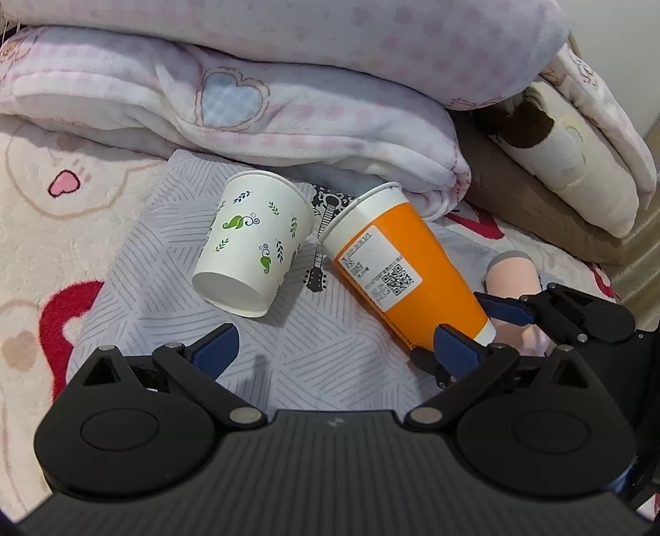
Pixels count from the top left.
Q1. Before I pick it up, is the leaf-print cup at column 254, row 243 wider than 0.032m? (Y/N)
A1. Y

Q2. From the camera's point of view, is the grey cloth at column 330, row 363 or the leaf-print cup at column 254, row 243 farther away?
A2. grey cloth

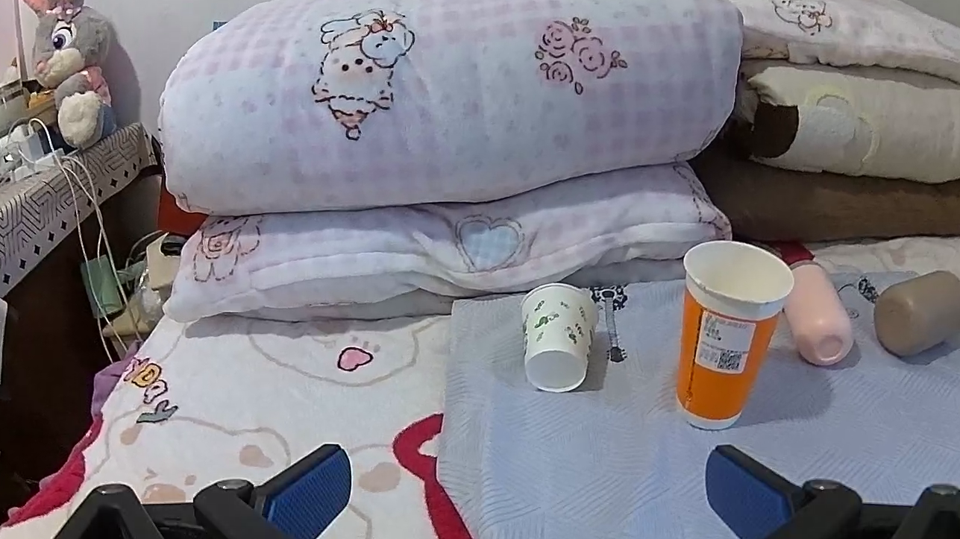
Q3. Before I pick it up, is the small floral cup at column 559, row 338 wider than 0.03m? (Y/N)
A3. Y

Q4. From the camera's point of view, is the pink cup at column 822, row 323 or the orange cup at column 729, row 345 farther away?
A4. pink cup

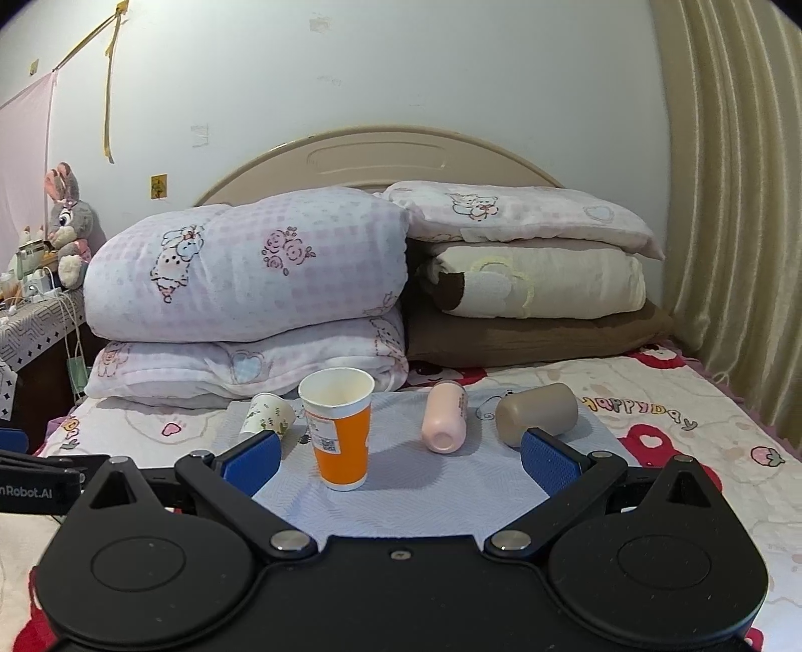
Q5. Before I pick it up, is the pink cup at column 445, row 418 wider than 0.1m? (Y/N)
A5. N

